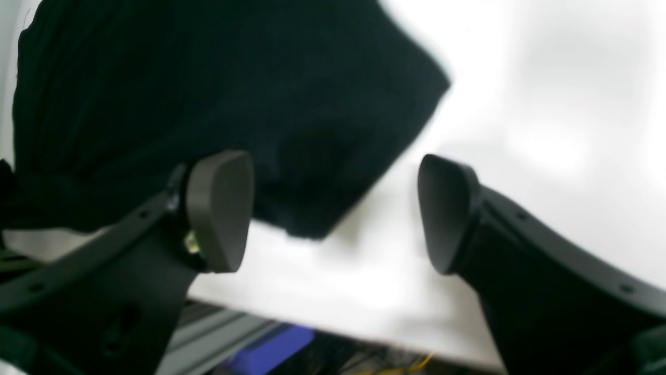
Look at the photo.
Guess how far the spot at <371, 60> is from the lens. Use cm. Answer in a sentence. The spot at <371, 60> is at a depth of 18.6 centimeters.
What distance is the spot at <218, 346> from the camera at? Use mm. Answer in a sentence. The camera is separated from the spot at <218, 346> by 341 millimeters.
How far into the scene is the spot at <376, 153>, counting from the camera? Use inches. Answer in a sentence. Relative to the camera, the spot at <376, 153> sits at a depth of 7.2 inches.
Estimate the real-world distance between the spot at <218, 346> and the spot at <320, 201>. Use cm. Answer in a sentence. The straight-line distance between the spot at <218, 346> and the spot at <320, 201> is 26.3 centimeters.
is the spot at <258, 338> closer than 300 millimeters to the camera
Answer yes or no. no
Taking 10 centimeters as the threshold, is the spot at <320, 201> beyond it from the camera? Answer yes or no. yes
